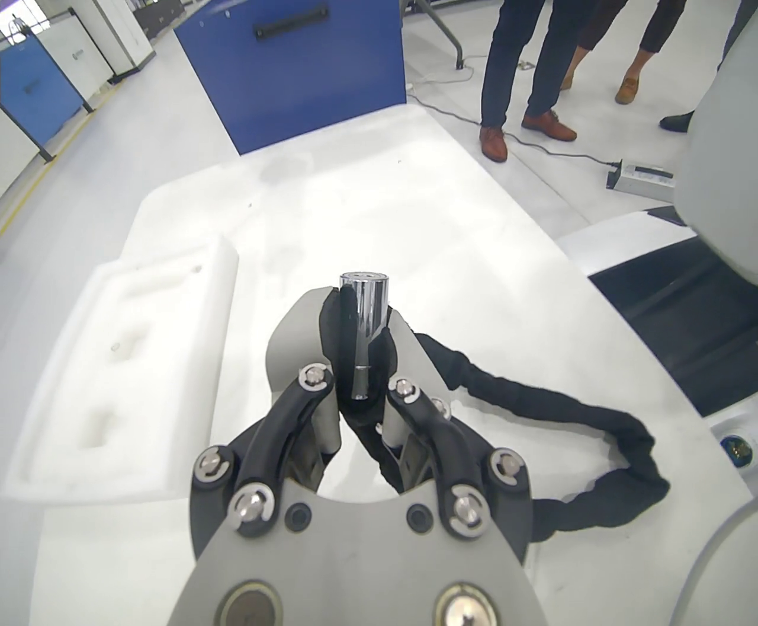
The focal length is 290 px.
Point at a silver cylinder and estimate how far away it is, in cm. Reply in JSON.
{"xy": [369, 300], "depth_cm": 10.5}
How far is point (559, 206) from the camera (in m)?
1.16
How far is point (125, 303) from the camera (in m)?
0.35
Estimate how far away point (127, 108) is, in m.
3.18
